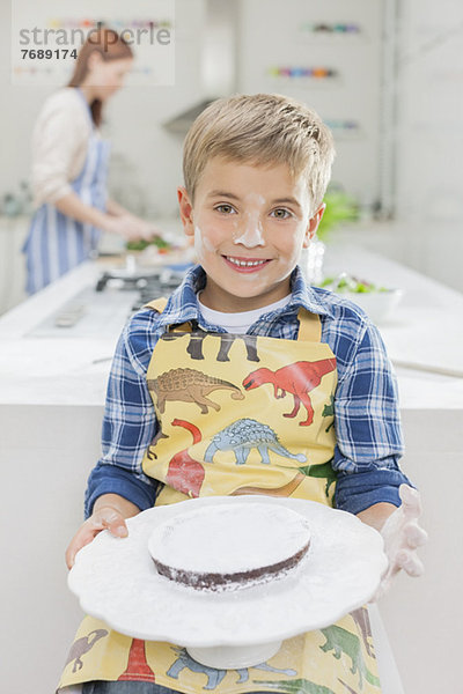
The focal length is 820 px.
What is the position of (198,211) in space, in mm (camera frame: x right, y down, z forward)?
(-41, -171, 1026)

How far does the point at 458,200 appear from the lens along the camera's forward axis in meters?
3.67

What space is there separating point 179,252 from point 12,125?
2.29 meters

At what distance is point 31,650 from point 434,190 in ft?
10.9

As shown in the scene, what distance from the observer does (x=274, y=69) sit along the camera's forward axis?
183 inches

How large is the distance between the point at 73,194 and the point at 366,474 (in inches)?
88.6

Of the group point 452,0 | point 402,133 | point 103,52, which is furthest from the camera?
point 402,133

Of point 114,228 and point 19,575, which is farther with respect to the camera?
point 114,228

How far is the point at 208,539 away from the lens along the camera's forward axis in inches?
31.0

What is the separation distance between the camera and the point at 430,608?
1.13 meters

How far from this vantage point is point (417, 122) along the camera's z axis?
13.9 feet

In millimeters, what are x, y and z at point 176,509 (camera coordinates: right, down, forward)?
(-59, 174, 875)

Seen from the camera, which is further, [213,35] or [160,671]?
[213,35]

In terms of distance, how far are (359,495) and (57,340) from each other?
760mm

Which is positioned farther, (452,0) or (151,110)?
(151,110)

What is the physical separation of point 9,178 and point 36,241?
1.77 m

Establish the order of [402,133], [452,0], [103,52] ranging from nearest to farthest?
[103,52] < [452,0] < [402,133]

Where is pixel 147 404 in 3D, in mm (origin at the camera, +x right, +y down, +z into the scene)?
(-107, 73, 1040)

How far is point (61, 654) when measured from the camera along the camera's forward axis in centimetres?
116

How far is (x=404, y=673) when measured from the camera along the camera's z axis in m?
1.15

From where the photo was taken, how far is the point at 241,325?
3.44 feet

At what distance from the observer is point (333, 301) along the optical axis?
3.42 ft

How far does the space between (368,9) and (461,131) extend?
56.0 inches
